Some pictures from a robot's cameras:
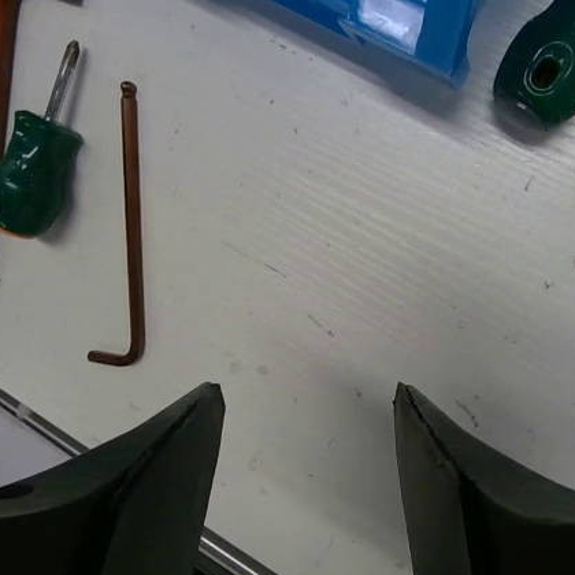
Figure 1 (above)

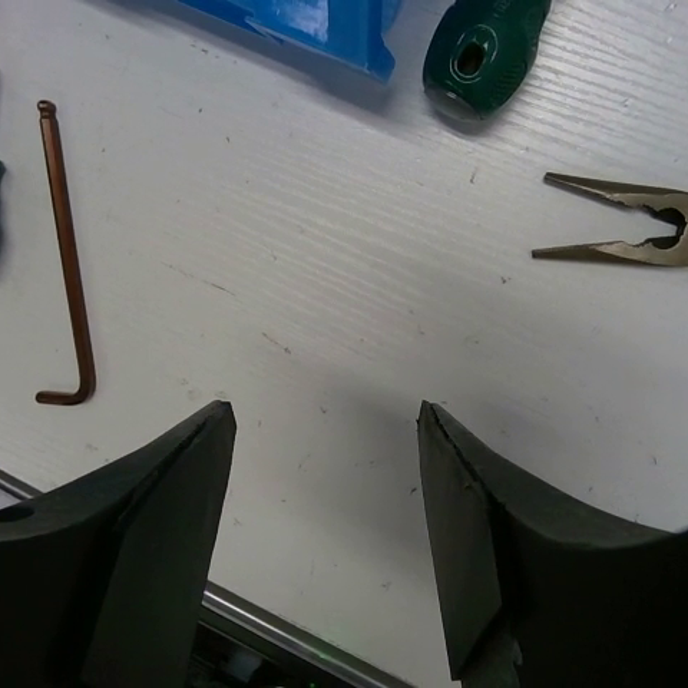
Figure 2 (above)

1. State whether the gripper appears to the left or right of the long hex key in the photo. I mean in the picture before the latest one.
Right.
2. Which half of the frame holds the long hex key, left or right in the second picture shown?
Left.
